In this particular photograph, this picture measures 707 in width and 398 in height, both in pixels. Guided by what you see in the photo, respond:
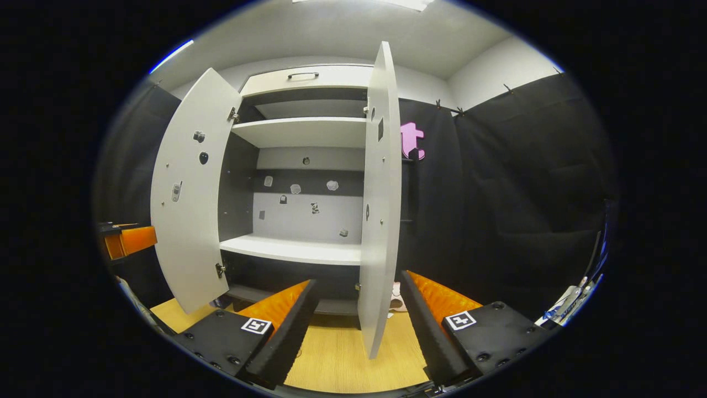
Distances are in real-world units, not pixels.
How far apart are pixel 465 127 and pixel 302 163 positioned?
1.126m

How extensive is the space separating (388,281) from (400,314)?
58.7 cm

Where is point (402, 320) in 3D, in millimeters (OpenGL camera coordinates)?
(197, -544, -550)

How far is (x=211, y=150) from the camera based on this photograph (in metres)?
0.357

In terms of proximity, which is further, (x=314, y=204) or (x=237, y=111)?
(x=314, y=204)

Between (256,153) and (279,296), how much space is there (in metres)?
0.787

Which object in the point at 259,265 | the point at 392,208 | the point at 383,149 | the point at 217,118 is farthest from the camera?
the point at 259,265

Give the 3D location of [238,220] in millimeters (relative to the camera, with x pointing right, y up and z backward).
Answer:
(-459, -78, -590)

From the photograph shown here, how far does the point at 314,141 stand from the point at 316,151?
0.073 m

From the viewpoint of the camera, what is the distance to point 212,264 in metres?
0.375

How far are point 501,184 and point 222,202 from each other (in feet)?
4.347

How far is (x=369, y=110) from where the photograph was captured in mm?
428

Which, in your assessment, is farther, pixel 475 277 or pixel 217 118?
pixel 475 277

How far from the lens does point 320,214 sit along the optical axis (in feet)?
2.491

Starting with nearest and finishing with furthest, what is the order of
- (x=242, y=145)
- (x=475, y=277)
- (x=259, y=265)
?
1. (x=242, y=145)
2. (x=259, y=265)
3. (x=475, y=277)

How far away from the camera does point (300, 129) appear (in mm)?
547

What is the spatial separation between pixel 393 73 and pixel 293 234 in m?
0.752

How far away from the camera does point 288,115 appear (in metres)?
0.683

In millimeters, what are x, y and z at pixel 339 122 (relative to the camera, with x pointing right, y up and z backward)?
(-45, 289, -500)

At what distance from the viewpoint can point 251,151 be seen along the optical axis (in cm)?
64.4

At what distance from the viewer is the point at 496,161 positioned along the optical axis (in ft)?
2.538

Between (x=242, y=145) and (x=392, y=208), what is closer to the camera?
(x=392, y=208)

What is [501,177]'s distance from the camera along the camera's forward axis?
749 millimetres
